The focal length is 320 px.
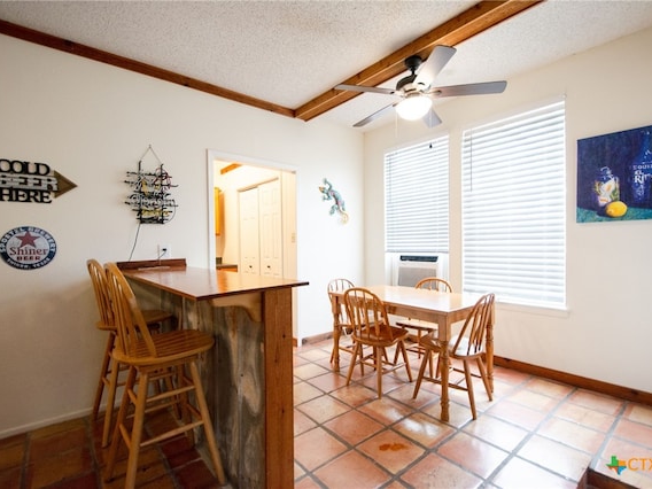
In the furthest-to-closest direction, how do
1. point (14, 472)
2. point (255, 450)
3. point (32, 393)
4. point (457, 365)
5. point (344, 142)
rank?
point (344, 142) > point (457, 365) > point (32, 393) > point (14, 472) > point (255, 450)

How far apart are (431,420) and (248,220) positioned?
3.66m

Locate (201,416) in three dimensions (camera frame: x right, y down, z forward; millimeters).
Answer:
(-648, 900, 1692)

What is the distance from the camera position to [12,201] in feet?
7.24

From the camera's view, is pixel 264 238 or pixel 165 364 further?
pixel 264 238

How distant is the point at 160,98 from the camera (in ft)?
9.24

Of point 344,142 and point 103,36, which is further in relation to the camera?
point 344,142

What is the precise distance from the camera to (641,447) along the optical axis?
5.88 feet

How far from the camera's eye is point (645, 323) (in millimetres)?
2267

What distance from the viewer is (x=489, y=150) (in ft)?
10.4

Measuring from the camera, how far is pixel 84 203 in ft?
8.10

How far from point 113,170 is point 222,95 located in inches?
49.2

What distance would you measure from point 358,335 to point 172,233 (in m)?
1.87

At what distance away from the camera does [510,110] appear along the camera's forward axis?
9.71ft

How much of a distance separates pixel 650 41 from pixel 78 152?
4270 mm

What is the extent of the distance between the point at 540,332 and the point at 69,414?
151 inches

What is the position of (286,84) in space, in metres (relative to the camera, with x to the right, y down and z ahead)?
(-0.37, -1.55, 3.09)

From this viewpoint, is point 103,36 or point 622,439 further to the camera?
point 103,36

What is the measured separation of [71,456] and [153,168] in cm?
208

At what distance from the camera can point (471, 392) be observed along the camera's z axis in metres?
2.16

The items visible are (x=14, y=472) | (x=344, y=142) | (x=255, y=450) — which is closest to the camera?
(x=255, y=450)

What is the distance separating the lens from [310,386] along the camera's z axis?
274 cm

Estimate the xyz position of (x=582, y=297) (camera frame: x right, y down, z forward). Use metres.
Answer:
(2.14, 0.44, 2.56)
